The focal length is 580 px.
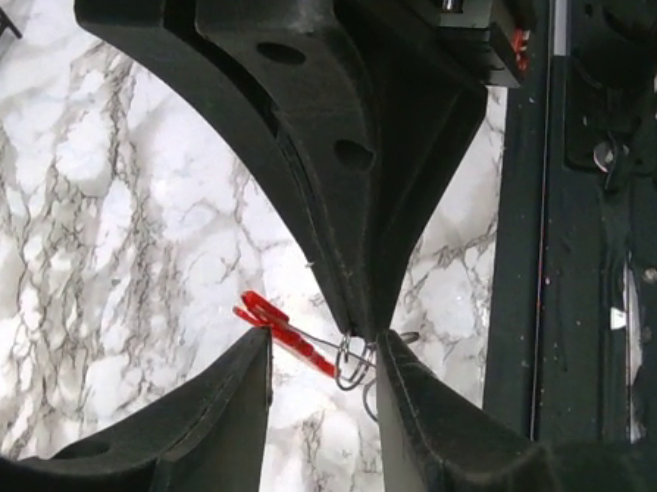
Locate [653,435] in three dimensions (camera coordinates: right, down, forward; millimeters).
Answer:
(217, 127, 370)

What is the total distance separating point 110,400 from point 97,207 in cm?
15.0

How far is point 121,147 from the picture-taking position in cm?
47.1

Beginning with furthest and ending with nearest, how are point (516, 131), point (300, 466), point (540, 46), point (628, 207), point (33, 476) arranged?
point (540, 46) → point (516, 131) → point (628, 207) → point (300, 466) → point (33, 476)

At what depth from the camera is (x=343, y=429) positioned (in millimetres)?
381

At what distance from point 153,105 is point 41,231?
0.135 m

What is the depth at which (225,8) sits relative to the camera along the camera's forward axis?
0.085m

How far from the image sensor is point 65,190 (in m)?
0.458

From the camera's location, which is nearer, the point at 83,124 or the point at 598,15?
the point at 598,15

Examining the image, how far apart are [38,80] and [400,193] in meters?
0.455

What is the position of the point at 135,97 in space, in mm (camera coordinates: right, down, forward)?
(-160, -124, 489)

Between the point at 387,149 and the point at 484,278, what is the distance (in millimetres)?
297

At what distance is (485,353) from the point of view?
39.8 centimetres

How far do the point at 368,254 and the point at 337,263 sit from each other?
0.010 metres

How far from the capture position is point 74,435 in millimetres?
387

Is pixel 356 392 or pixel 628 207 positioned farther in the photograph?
pixel 628 207

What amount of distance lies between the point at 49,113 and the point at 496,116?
369mm

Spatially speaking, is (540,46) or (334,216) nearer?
(334,216)

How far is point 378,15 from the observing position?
9.4cm

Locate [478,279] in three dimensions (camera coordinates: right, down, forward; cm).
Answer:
(11.0, 2.5, 41.8)

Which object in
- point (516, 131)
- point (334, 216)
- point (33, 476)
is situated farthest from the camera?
point (516, 131)

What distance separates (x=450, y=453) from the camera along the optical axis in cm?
7.1

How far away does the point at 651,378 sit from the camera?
38.5 centimetres
